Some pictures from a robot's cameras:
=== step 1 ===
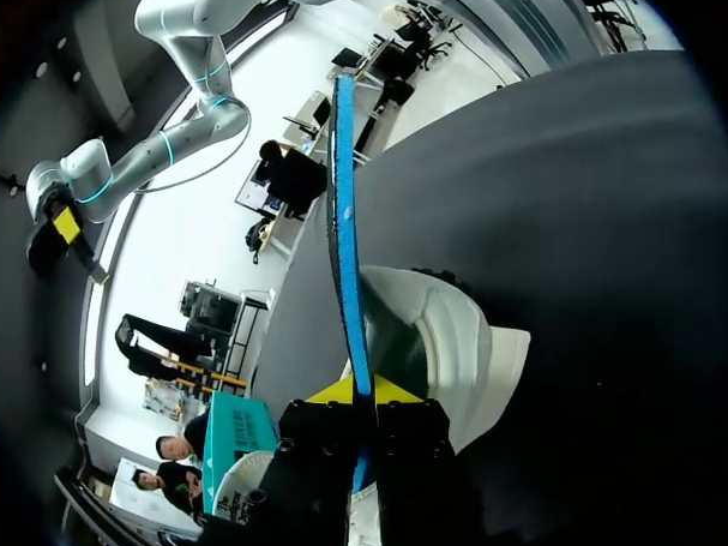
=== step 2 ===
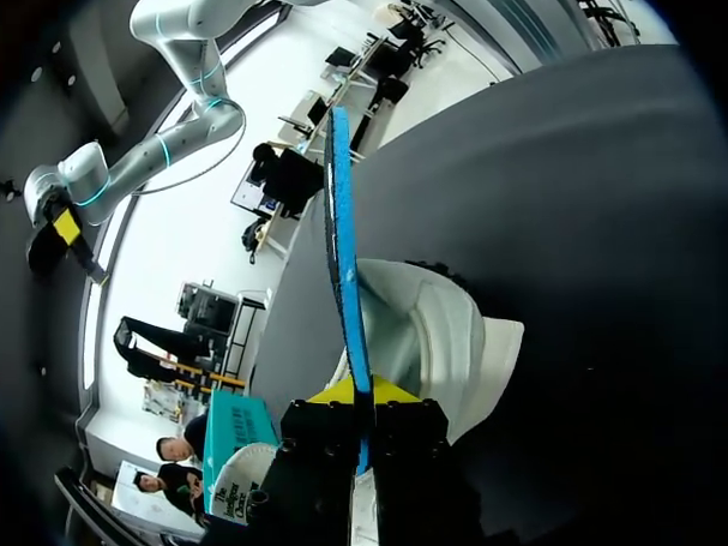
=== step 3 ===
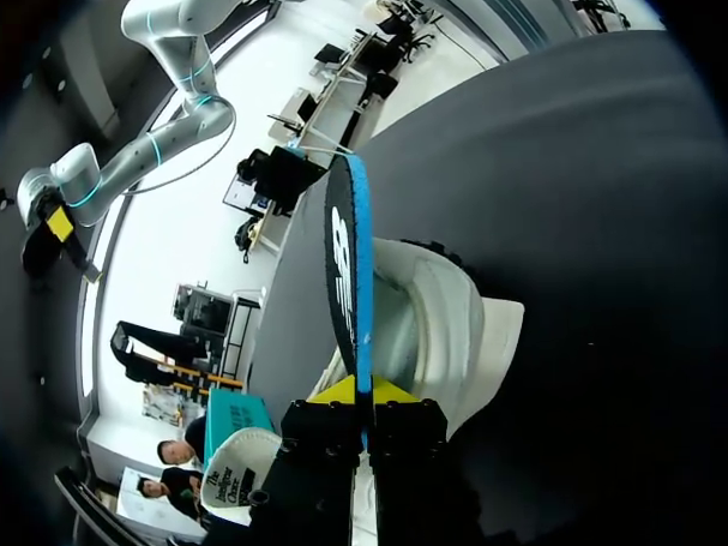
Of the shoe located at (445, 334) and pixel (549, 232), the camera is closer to the shoe located at (445, 334).
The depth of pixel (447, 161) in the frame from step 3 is 0.3 m.
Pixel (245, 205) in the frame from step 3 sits 2.7 m from the camera.
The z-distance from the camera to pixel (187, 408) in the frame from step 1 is 2.3 m.
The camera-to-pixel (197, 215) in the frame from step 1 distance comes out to 2.4 m.
